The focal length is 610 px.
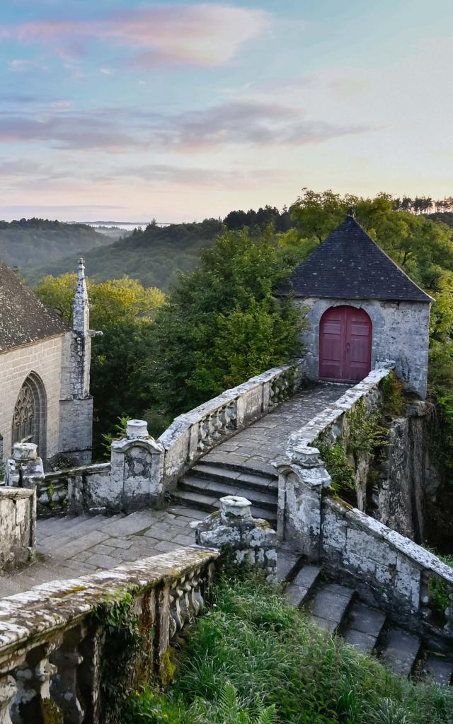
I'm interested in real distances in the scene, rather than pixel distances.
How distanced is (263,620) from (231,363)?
10175 mm

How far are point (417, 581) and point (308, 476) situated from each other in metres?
1.73

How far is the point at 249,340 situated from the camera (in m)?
15.1

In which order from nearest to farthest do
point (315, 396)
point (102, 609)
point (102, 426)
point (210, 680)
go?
point (102, 609), point (210, 680), point (315, 396), point (102, 426)

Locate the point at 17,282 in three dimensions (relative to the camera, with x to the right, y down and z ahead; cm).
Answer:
(-654, -249, 1906)

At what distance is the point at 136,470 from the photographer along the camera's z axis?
347 inches

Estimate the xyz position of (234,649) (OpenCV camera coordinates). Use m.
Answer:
(0.06, 2.06, 4.36)

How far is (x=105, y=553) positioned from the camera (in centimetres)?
710

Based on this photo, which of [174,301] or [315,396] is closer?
[315,396]

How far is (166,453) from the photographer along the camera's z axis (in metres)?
8.97

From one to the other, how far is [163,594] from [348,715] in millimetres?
1525

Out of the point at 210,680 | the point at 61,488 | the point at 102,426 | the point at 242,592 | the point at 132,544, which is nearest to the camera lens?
the point at 210,680

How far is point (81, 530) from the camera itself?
8.01 m

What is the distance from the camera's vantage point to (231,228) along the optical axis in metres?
44.4

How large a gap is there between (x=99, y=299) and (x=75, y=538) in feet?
112

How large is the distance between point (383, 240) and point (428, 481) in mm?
14785

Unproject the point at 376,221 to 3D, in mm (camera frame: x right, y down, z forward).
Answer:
(6761, -6346, 27531)

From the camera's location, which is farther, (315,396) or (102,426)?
(102,426)

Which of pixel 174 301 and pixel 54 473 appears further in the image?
pixel 174 301

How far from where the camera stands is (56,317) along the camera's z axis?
1972cm

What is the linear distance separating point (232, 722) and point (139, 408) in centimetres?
2473

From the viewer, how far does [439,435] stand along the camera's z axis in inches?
657

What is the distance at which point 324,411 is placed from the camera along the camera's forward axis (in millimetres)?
10602
